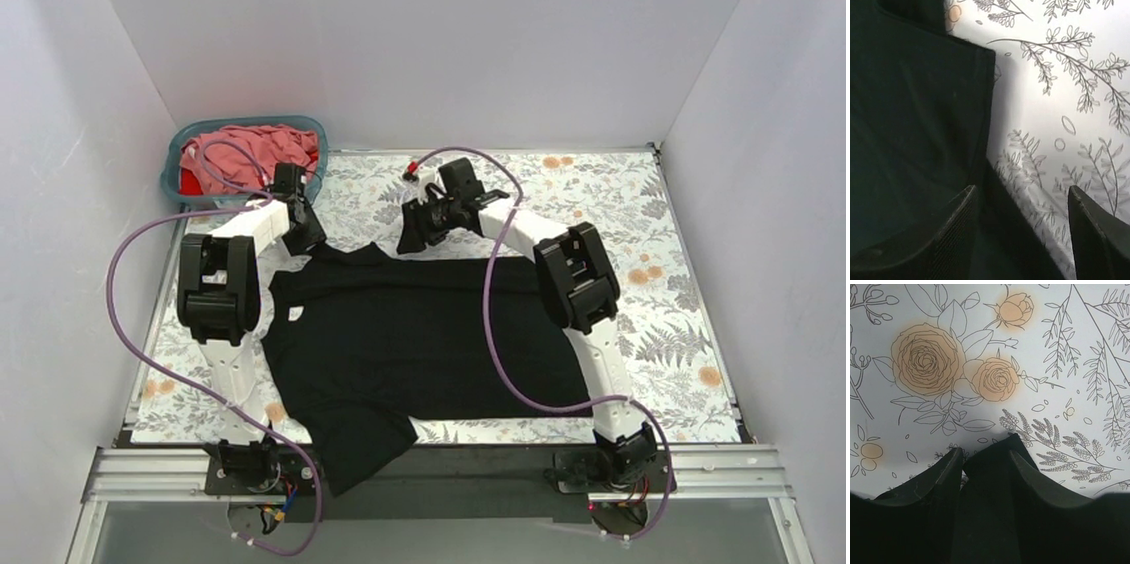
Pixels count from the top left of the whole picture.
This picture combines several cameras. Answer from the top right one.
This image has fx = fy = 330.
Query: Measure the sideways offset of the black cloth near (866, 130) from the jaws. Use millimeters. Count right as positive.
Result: -111
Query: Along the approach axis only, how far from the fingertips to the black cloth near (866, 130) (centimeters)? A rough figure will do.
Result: 8
